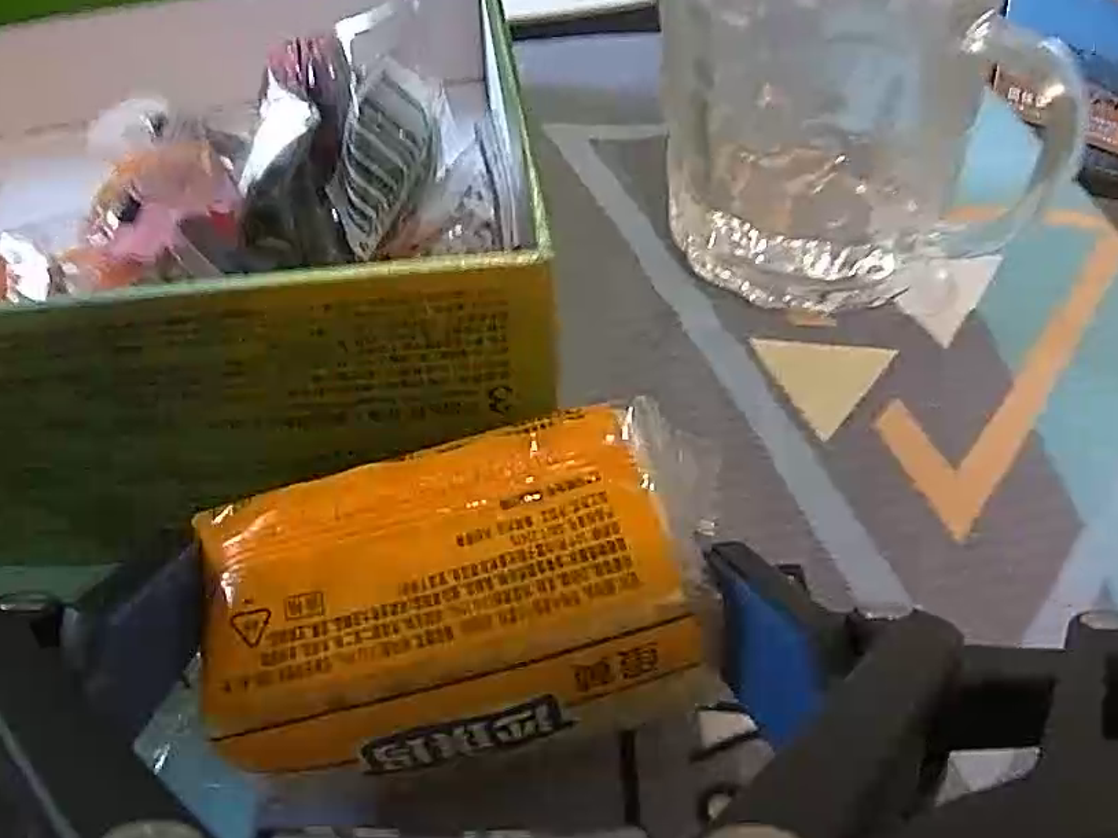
Question: Thinking about the green box seen at (56, 434), would the yellow pack need to go farther away from the camera or closer to the camera to end up in the same spot?
Answer: farther

Question: What horizontal direction, left or right, takes the yellow pack to the green box seen at (56, 434) in this picture?
Answer: left

Question: Is the yellow pack too wide to fit between the fingers when they open to 10 cm?
Answer: no

Question: If the robot picked up the green box seen at (56, 434), which way would it have to carry it in the image to reach the yellow pack, down or up?
Answer: down

